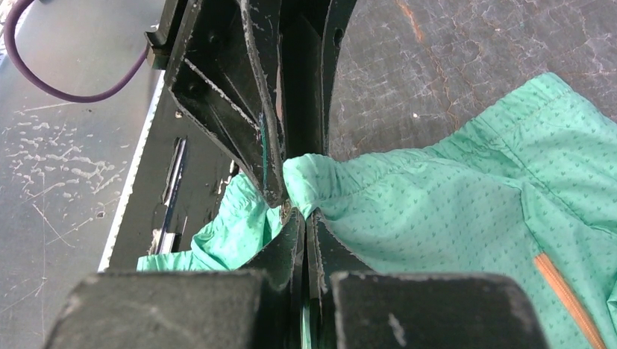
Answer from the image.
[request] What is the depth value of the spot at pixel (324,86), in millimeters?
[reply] 158
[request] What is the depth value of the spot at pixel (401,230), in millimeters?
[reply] 158
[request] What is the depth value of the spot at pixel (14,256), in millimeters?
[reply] 350
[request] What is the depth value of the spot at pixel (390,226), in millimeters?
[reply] 158
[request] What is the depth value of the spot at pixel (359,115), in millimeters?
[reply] 289
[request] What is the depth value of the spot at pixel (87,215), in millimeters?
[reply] 340
